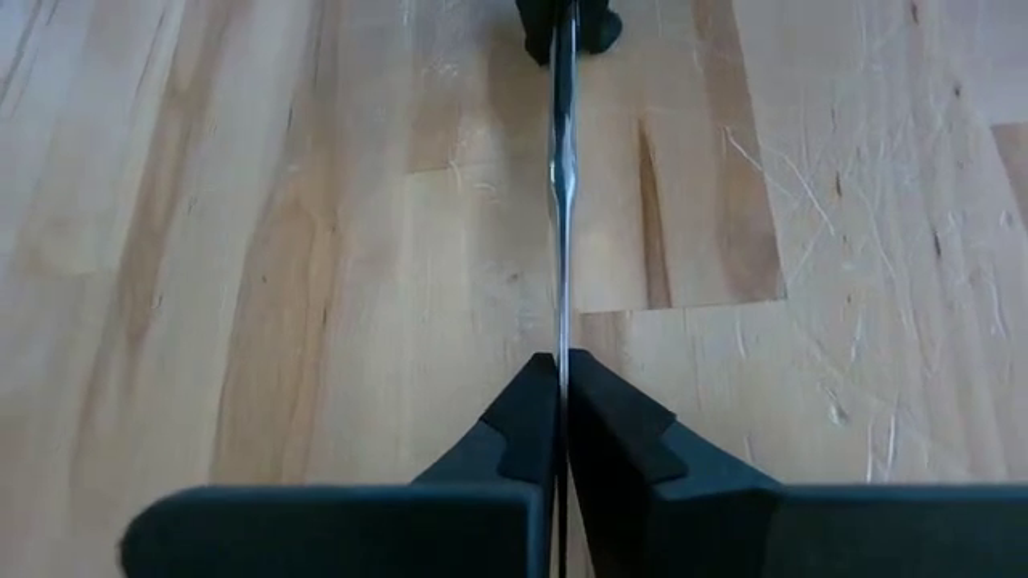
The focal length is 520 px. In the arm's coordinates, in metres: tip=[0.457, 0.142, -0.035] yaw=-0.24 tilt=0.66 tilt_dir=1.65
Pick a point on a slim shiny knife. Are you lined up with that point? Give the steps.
Slim shiny knife: pixel (566, 74)
Spot straight below the gripper: (571, 383)
Gap right in the picture ~ 0.002 m
Gap up in the picture ~ 0.077 m
Picture right, in the arm's axes = (cos(yaw), sin(yaw)) = (cos(-0.24), sin(-0.24)) = (0.971, -0.238)
Picture up, in the arm's axes = (-sin(yaw), cos(yaw)) = (0.238, 0.971)
Move = gap right * picture right + gap up * picture up = 0.002 * (0.971, -0.238) + 0.077 * (0.238, 0.971) = (0.020, 0.074) m
New position = tip + move = (0.457, 0.142) + (0.020, 0.074) = (0.477, 0.216) m
Length of the move = sqrt(0.020**2 + 0.074**2) = 0.077 m
Lined up (within 0.02 m)? 0.077 >= 0.02, so no
